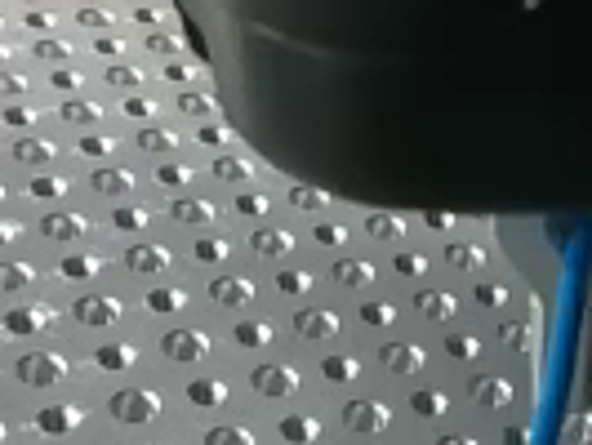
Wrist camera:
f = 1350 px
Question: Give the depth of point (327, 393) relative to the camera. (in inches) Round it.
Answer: 11

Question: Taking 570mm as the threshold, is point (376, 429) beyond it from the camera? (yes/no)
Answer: no

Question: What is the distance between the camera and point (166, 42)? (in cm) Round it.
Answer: 37

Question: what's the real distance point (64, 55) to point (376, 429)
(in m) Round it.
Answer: 0.14

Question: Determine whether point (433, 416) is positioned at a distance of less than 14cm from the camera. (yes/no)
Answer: no

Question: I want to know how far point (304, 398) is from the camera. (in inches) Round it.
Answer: 11

